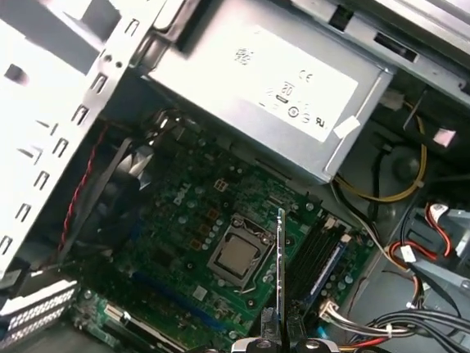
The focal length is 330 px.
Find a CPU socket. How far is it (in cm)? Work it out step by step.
Location: (246, 244)
Endpoints: (224, 279), (256, 225)
Size in pixels = sqrt((256 - 224)^2 + (279 - 225)^2) = 63 px
True size ≈ 6.5 cm
Depth = focal length * true size / size in pixels = 330 * 6.5 / 63 = 34.0 cm
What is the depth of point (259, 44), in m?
0.198
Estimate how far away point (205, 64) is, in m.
0.200
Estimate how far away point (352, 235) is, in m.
0.335
